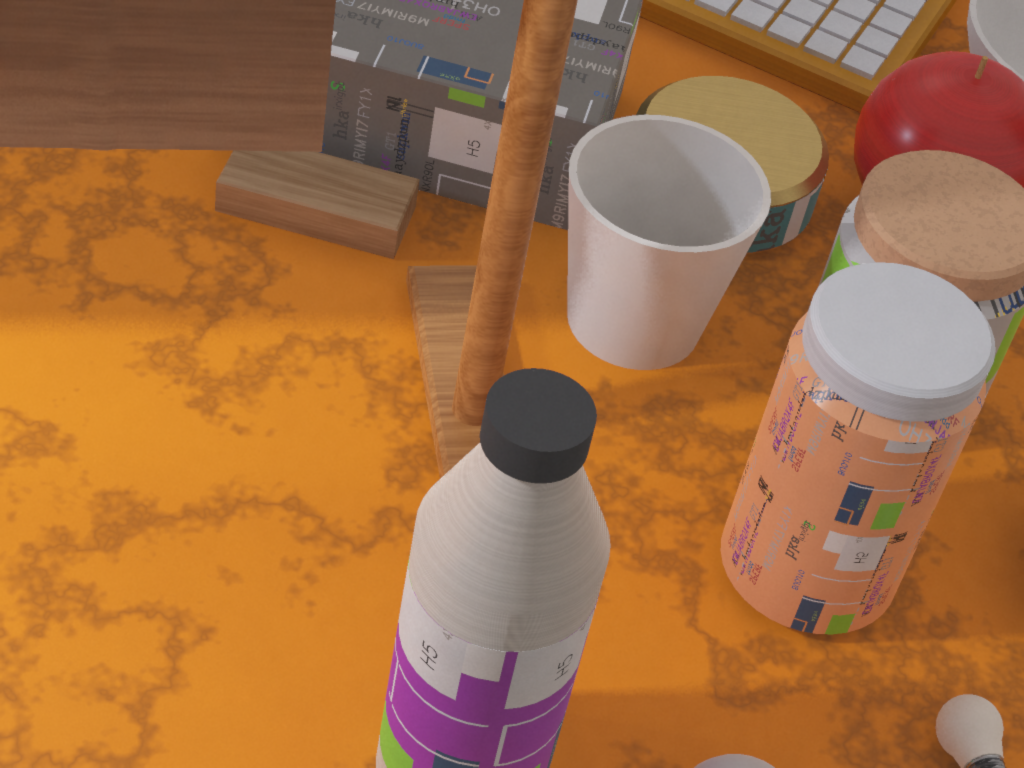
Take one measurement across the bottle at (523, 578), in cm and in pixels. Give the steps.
True size ≈ 5.5 cm
Endpoints: (409, 559), (599, 591)
Size in the image = √((599 − 409)² + (591 − 559)²) = 193 px
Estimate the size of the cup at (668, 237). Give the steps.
True size ≈ 9.8 cm
Endpoints: (667, 366), (670, 117)
Size in the image = √((670 − 667)² + (366 − 117)²) = 249 px
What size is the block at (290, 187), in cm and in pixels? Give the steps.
True size ≈ 7.9 cm
Endpoints: (222, 170), (409, 219)
Size in the image = √((409 − 222)² + (219 − 170)²) = 193 px
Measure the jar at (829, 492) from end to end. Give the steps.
True size ≈ 13.8 cm
Endpoints: (771, 619), (931, 273)
Size in the image = √((931 − 771)² + (619 − 273)²) = 381 px
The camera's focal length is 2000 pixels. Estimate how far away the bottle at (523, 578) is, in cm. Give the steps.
Depth = focal length × true size ÷ size in the image = 2000 × 5.5 ÷ 193 = 57.0 cm
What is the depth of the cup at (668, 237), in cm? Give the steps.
Depth = focal length × true size ÷ size in the image = 2000 × 9.8 ÷ 249 = 78.7 cm
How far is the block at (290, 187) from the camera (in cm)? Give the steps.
Depth = focal length × true size ÷ size in the image = 2000 × 7.9 ÷ 193 = 81.9 cm
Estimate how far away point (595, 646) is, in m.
0.70
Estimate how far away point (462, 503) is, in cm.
54.9
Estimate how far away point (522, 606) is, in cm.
55.2
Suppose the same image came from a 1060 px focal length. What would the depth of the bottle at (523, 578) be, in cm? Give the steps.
Depth = focal length × true size ÷ size in the image = 1060 × 5.5 ÷ 193 = 30.2 cm
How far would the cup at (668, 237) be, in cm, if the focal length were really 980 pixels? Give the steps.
Depth = focal length × true size ÷ size in the image = 980 × 9.8 ÷ 249 = 38.6 cm
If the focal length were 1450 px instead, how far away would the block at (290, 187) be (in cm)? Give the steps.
Depth = focal length × true size ÷ size in the image = 1450 × 7.9 ÷ 193 = 59.4 cm
